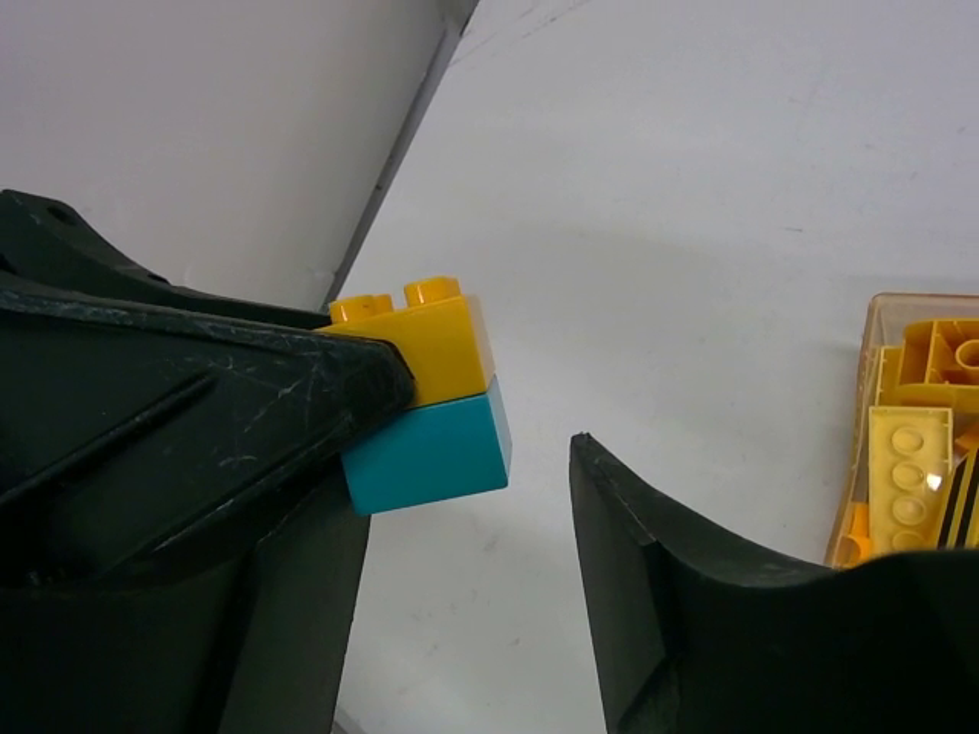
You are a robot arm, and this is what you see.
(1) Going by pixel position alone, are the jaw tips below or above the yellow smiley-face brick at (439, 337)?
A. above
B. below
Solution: B
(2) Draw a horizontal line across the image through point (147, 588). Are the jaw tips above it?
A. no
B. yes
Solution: B
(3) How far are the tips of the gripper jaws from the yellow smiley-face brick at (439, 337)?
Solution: 0.04 m
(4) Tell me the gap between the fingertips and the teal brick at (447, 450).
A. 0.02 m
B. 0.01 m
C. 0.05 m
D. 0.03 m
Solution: D
